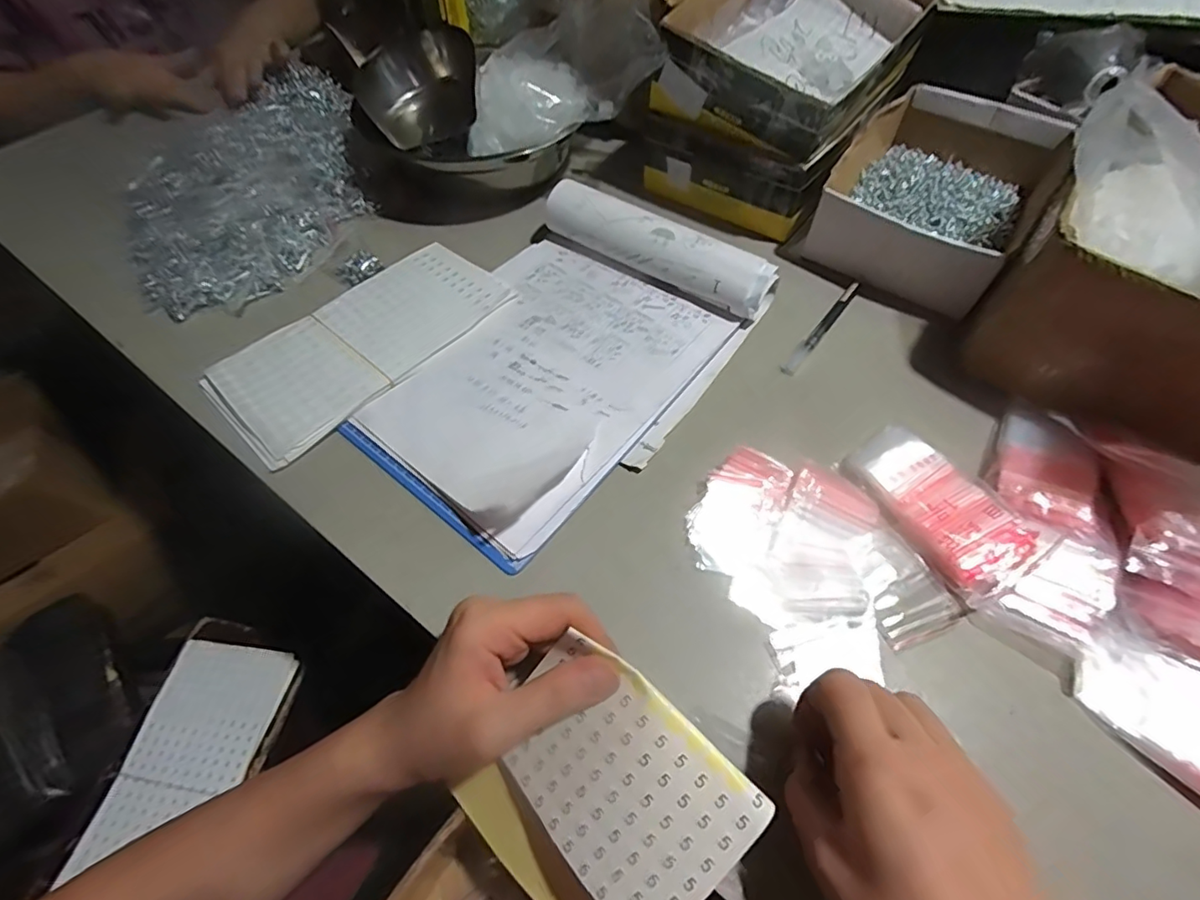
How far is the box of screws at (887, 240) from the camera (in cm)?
53.4
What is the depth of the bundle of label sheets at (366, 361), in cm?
46.0
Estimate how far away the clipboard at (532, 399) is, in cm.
43.2
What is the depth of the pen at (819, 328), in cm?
46.6
